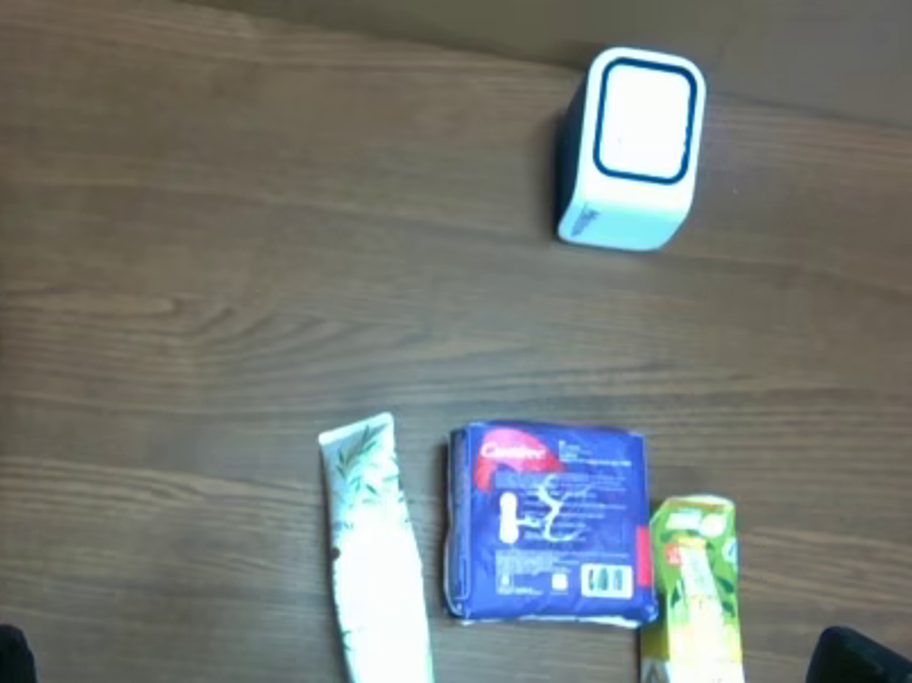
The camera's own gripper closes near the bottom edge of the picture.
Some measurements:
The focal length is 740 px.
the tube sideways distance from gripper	Left by 2 centimeters.
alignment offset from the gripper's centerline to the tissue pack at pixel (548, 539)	Right by 9 centimeters, then down by 20 centimeters.
